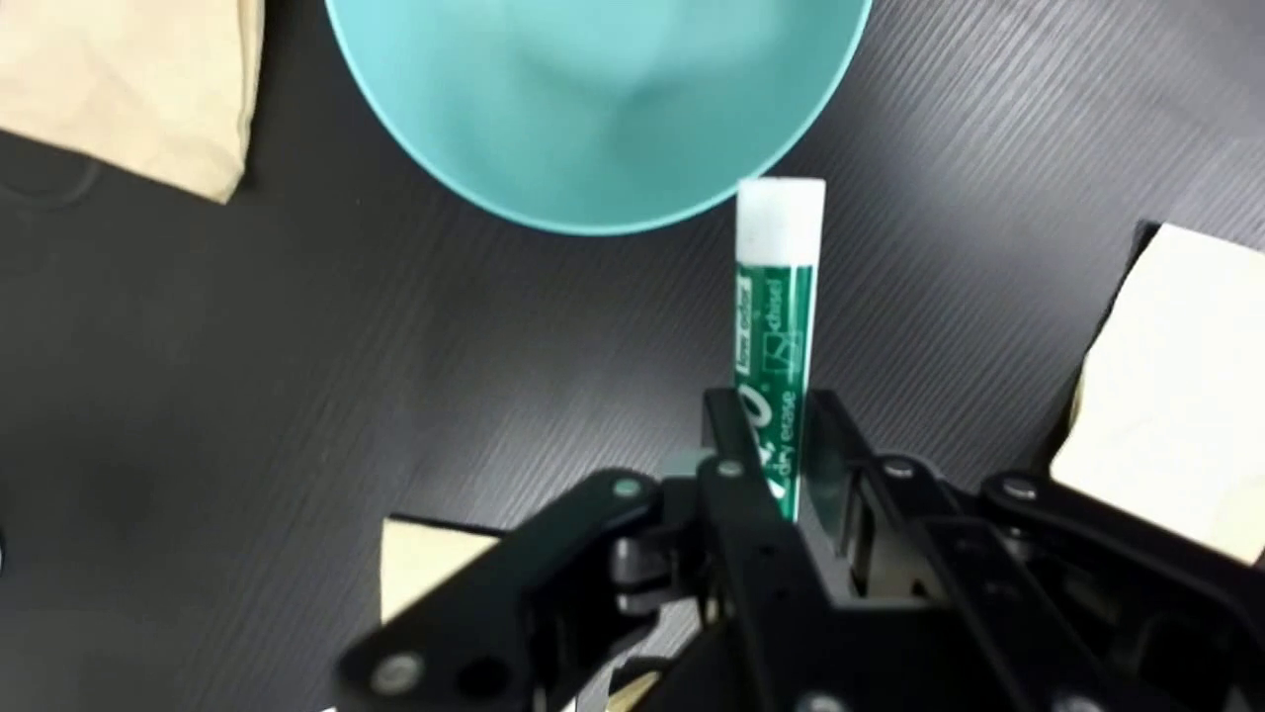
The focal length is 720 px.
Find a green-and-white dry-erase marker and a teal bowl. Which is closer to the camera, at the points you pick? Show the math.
Green-and-white dry-erase marker: pixel (779, 201), depth ≈ 14.7 cm
Teal bowl: pixel (590, 112), depth ≈ 30.2 cm
Comparison: 14.7 < 30.2
Closer to the camera: green-and-white dry-erase marker
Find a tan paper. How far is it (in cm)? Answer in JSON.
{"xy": [129, 72], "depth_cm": 31.0}
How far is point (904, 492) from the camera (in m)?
0.120
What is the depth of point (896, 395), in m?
0.323
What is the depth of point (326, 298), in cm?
33.4
